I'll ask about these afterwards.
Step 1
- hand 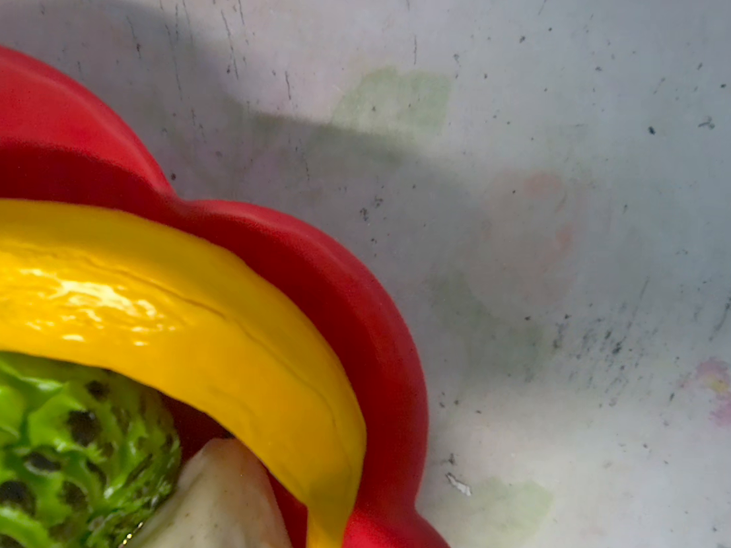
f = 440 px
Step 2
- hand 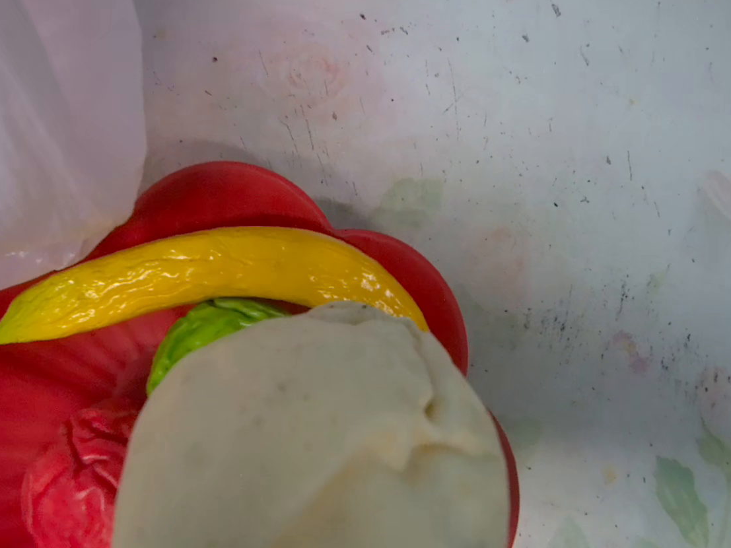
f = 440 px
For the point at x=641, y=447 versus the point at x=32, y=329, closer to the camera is the point at x=32, y=329.
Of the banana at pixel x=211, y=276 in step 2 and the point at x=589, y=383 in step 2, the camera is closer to the banana at pixel x=211, y=276 in step 2.
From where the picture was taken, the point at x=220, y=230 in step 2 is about 17.3 centimeters away.
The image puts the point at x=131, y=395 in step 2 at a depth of 20.4 centimeters.
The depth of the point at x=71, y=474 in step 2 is 13.6 centimeters.
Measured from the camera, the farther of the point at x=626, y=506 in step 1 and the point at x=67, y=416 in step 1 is the point at x=626, y=506 in step 1.
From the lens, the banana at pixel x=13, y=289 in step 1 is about 7.3 centimeters away.
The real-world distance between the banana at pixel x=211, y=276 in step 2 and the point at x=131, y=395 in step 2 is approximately 8.6 centimeters.
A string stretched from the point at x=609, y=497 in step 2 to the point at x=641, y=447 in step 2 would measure 3.6 centimeters.
